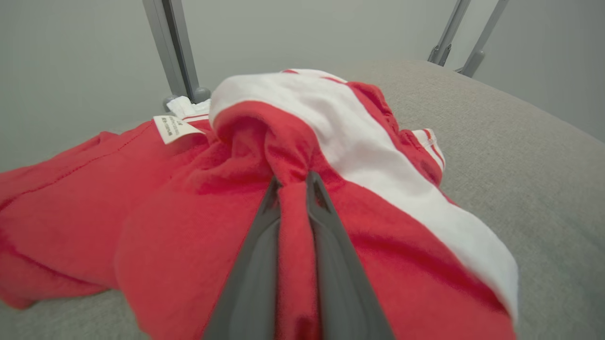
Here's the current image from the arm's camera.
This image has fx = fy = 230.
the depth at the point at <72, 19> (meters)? 0.338m.
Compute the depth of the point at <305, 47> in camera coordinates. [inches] 24.2in.
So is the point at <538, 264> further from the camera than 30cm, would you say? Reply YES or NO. NO.
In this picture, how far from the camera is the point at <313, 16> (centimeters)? 56.5cm.
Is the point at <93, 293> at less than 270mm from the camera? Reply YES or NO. YES.
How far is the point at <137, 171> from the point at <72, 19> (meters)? 0.381m.
